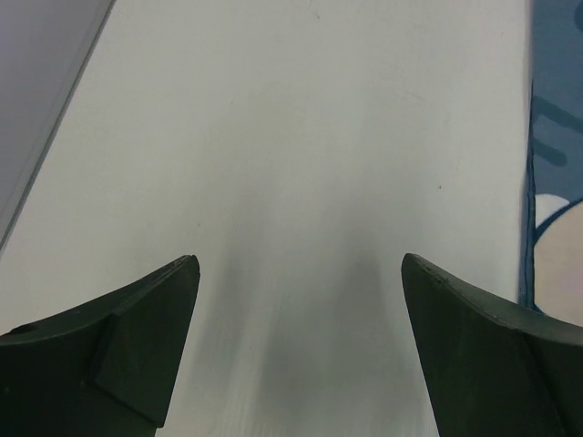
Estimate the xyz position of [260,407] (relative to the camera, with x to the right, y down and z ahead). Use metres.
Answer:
(-0.017, 0.090, 0.169)

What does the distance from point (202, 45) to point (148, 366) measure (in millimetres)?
234

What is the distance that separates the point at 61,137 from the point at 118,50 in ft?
0.27

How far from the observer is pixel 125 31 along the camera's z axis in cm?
28.5

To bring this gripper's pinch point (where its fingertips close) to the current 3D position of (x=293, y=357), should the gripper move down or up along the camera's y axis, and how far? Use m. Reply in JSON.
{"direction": "down", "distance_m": 0.049}

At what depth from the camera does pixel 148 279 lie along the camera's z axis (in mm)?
114

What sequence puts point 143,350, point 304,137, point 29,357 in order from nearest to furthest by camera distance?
point 29,357 < point 143,350 < point 304,137

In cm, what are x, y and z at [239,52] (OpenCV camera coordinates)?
(-4.0, -11.8, 25.1)

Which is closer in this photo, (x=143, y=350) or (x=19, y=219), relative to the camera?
(x=143, y=350)

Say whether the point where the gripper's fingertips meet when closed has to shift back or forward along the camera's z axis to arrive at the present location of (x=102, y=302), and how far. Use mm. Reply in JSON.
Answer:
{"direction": "back", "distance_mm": 54}

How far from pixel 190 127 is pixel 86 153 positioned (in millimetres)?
81

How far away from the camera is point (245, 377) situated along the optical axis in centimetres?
17.6

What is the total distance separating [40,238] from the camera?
23.2 centimetres

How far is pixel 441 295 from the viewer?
4.22 inches

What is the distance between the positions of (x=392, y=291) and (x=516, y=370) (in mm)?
105

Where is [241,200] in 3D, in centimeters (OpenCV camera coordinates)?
(-3.2, -1.1, 21.0)

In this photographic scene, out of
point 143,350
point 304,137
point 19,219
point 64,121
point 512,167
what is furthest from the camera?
point 64,121

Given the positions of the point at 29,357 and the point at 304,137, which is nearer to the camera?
the point at 29,357

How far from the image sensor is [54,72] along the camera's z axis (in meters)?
0.29

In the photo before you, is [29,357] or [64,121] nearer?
[29,357]

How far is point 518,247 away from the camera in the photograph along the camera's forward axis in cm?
16.9

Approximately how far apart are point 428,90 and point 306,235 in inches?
4.42

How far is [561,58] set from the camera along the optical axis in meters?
0.20

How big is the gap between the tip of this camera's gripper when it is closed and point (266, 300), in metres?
0.05

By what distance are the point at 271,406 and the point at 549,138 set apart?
195mm

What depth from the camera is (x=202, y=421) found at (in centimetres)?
17.3

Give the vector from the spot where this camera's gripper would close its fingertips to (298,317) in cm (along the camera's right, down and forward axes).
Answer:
(0.0, 3.1, 3.1)
